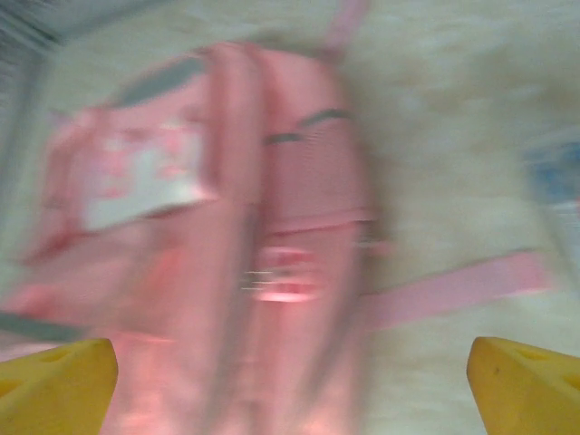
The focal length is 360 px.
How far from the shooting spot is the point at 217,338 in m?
0.199

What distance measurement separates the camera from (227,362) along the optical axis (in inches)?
7.79

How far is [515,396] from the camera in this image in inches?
2.99

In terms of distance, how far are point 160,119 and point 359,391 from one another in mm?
261

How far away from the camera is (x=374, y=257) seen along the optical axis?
280mm

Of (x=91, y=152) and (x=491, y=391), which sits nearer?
(x=491, y=391)

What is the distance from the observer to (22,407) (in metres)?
0.062

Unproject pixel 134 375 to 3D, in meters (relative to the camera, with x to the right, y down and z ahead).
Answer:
(-0.080, 0.079, 0.181)

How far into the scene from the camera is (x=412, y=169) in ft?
0.927

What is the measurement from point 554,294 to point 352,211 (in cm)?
13.5

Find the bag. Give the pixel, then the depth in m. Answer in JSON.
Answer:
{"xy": [227, 227], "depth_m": 0.236}

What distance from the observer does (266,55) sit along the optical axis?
1.031 feet

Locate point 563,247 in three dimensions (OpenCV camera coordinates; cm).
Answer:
(17.3, 1.7, 22.3)

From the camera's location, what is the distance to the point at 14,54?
2.146 feet

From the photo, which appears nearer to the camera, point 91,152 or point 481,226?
point 481,226

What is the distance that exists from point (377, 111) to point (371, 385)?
0.223m

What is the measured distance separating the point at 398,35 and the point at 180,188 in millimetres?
235

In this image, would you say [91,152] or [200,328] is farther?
[91,152]
